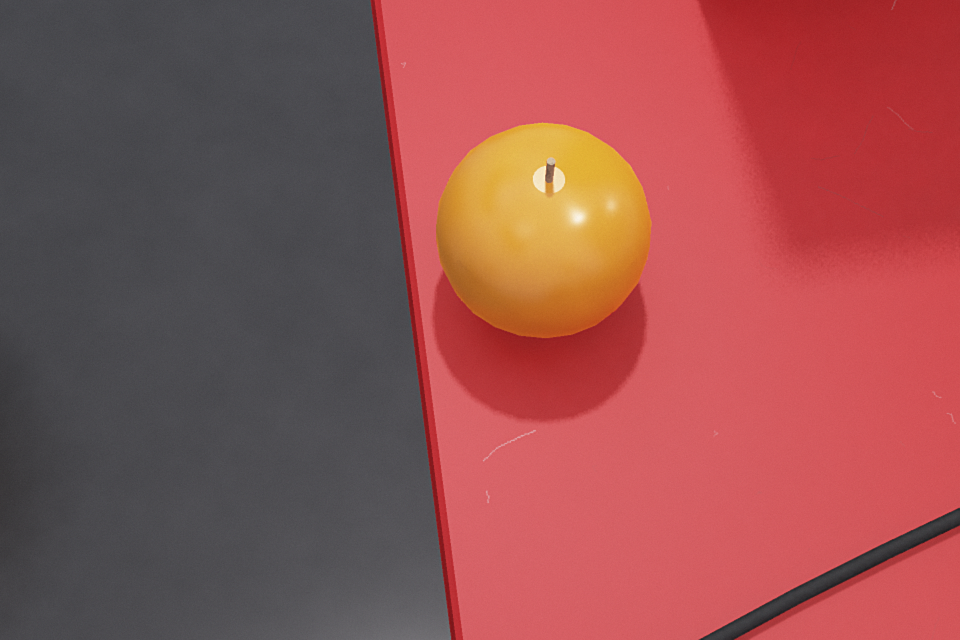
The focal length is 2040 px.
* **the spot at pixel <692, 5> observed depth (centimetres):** 70.0
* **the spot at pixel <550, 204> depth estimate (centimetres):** 59.3
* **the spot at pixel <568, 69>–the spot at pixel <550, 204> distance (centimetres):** 10.7
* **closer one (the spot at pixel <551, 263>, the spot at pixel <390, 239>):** spot at pixel <551, 263>
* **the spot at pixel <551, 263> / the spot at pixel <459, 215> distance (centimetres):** 3.2
